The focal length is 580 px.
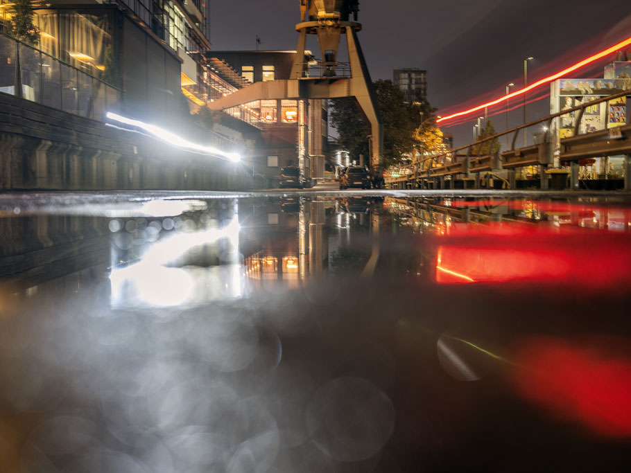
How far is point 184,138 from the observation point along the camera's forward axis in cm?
2527

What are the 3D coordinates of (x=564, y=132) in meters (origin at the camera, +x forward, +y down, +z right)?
(47.06, -8.37, 20.00)

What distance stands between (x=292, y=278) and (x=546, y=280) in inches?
51.9

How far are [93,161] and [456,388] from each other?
599 inches

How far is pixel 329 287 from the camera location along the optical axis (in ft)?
9.12

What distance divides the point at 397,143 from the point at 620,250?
58.0 metres

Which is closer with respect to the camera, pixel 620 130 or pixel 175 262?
pixel 175 262

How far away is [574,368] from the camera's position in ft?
5.24

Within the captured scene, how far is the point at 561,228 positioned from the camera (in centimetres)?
596

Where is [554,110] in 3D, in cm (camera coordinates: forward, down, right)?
(4781, -1032, 1953)

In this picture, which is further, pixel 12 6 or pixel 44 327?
pixel 12 6

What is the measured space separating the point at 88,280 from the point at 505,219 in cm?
557

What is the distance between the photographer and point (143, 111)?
22.4 m

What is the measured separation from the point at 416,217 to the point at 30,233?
4701 mm

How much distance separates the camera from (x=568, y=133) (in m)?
46.9

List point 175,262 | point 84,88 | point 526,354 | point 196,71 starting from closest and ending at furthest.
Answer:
point 526,354, point 175,262, point 84,88, point 196,71

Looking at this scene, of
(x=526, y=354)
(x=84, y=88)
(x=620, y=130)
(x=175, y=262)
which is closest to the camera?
(x=526, y=354)

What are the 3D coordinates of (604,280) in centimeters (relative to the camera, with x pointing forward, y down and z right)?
(305, 23, 150)

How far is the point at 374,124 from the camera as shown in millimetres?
40906

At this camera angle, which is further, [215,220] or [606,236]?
[215,220]

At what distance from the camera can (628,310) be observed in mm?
2340

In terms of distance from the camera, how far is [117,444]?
114 cm

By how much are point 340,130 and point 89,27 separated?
3182cm
